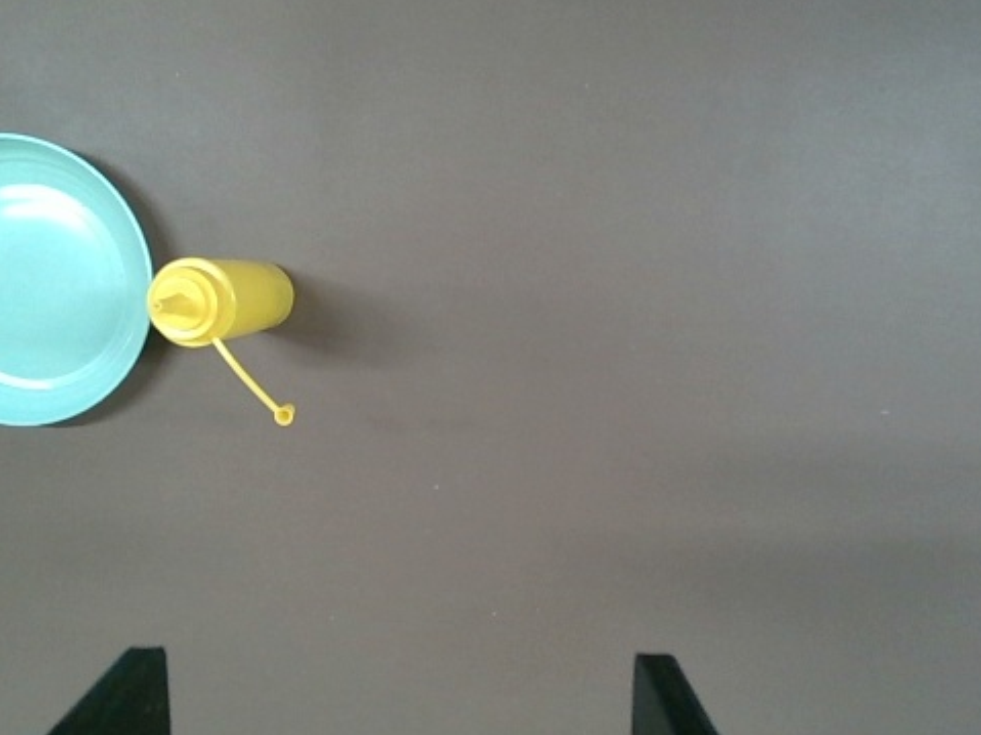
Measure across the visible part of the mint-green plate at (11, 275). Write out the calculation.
Physical size ≈ 19.9 cm
Edges: (9, 134), (9, 424)
Apparent size = 424 − 134 = 290 px
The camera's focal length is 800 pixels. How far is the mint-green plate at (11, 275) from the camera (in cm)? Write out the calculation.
Depth = focal length × physical size ÷ apparent size = 800 × 19.9 ÷ 290 = 54.9 cm
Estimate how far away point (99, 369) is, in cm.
55.7
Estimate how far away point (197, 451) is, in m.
0.578
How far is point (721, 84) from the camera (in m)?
0.527
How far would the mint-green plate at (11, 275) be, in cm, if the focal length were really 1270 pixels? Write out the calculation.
Depth = focal length × physical size ÷ apparent size = 1270 × 19.9 ÷ 290 = 87.1 cm
